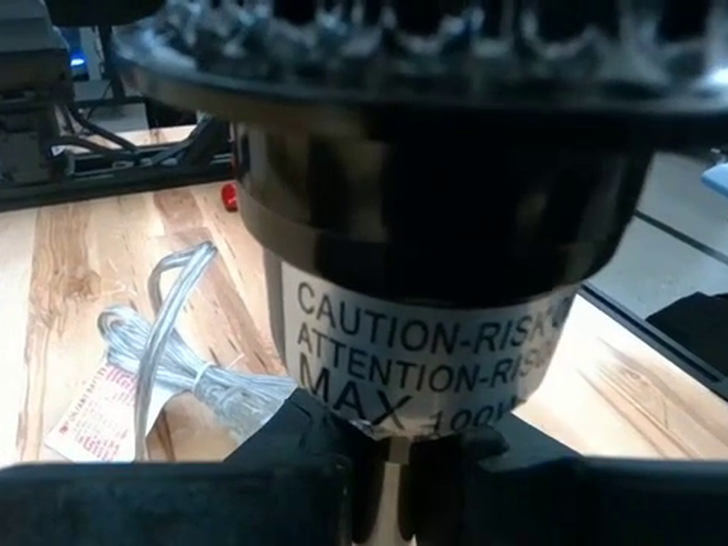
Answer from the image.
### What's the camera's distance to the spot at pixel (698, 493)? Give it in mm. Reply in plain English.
Depth: 37mm.

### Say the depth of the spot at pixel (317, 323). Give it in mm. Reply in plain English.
It's 60mm away.

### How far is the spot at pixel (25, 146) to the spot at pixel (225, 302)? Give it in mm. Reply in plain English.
About 248mm.

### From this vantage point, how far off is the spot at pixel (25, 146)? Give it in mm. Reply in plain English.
394mm.

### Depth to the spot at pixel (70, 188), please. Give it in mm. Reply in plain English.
Its depth is about 396mm.

